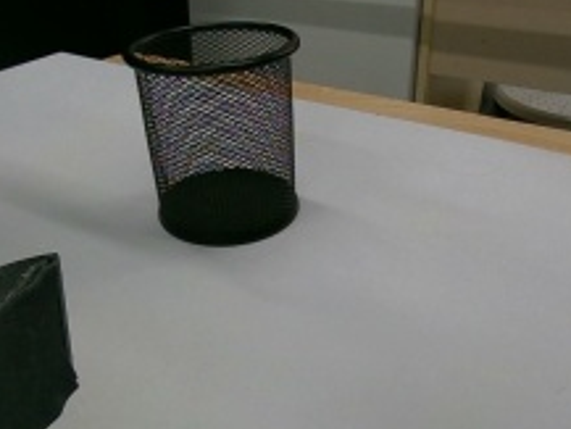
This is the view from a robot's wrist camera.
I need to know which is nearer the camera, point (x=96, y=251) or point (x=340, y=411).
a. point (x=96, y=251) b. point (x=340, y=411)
b.

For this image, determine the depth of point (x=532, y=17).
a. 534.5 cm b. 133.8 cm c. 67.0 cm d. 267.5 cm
b.

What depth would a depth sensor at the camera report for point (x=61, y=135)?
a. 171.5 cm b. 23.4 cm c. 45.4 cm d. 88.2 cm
c.

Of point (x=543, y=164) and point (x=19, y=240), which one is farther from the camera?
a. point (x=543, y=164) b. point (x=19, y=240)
a.

